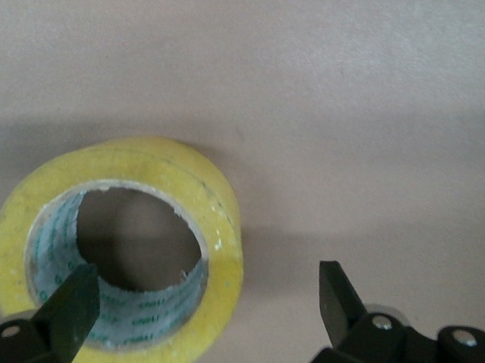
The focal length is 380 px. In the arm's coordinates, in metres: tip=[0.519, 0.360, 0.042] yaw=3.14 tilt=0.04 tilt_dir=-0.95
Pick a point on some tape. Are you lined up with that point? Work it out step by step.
Tape: at (166, 325)
Where the gripper would land: (209, 269)
Gap right in the image ≈ -0.019 m
Gap up in the image ≈ -0.025 m
Image right, in the arm's axes = (cos(yaw), sin(yaw)) = (cos(3.14), sin(3.14)) = (-1.000, 0.002)
Image up, in the arm's axes = (-sin(yaw), cos(yaw)) = (-0.002, -1.000)
Move = gap right × image right + gap up × image up = -0.019 × (-1.000, 0.002) + (-0.025) × (-0.002, -1.000) = (0.019, 0.025) m
New position = tip + move = (0.519, 0.360) + (0.019, 0.025) = (0.538, 0.385) m
Length of the move = √(0.019² + 0.025²) = 0.031 m
Lined up (within 0.02 m)? 0.031 ≥ 0.02, so no
